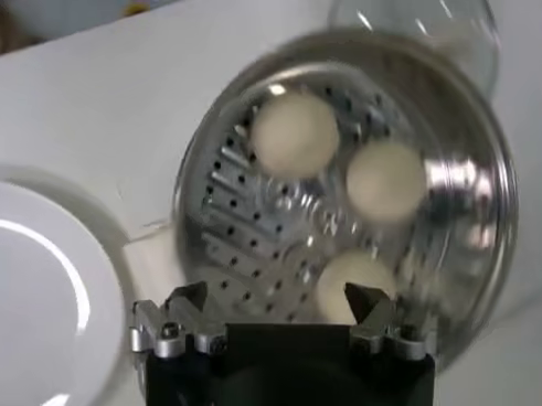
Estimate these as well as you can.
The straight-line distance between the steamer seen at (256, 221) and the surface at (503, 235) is 225 mm.
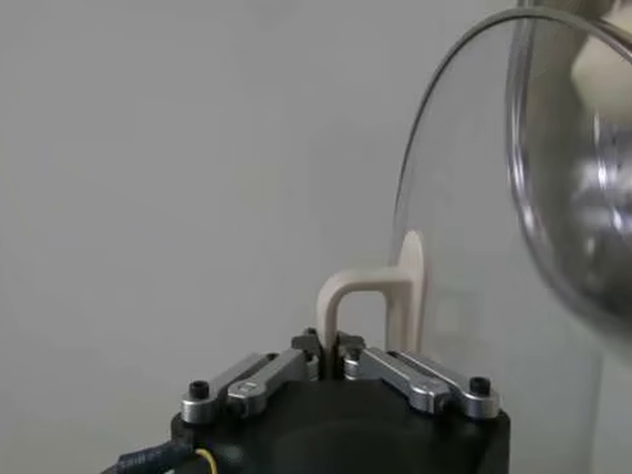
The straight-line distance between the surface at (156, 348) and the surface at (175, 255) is 154 mm.
